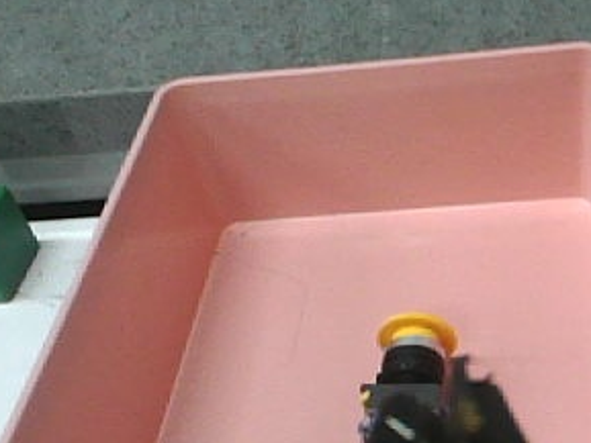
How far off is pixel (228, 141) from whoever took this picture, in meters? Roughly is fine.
Approximately 0.57 m.

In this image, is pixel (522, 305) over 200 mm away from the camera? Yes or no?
yes

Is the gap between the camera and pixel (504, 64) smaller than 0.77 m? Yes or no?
yes

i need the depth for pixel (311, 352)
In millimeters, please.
Its depth is about 516 mm.

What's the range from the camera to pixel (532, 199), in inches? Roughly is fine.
Its depth is about 22 in.

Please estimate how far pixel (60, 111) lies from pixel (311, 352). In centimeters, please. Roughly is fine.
Around 20 cm.

